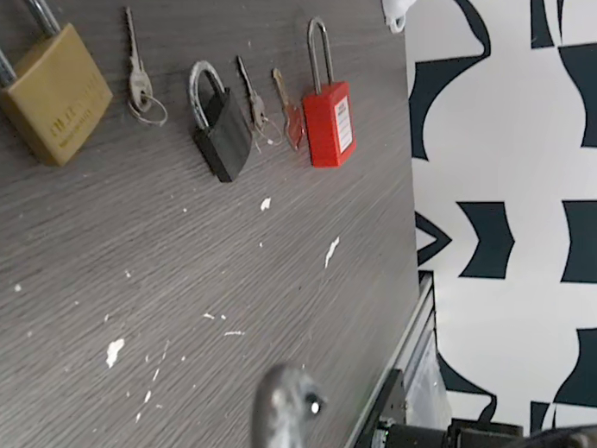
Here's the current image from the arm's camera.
### what is distance of the spot at (x=430, y=261) to the camera
(a) 774 mm (b) 1585 mm
a

### For this image, is the spot at (x=40, y=33) less than 100 mm away from the camera?
(a) No (b) Yes
a

### Find the distance between the spot at (x=582, y=371) and the camera.
(a) 1243 mm (b) 734 mm
b

### If I'm looking through this camera, how far away is the spot at (x=160, y=363)?
(a) 374 mm (b) 896 mm (c) 579 mm (d) 242 mm
d

### Report the point-to-point distance between the spot at (x=40, y=33) and the spot at (x=523, y=119).
(a) 150 mm (b) 302 mm (c) 608 mm
c

### Guess how far the spot at (x=523, y=119) is from the lens.
(a) 683 mm (b) 396 mm
a

### Work out how far the spot at (x=330, y=381) is from the camera's viewpoint.
(a) 429 mm (b) 649 mm
a

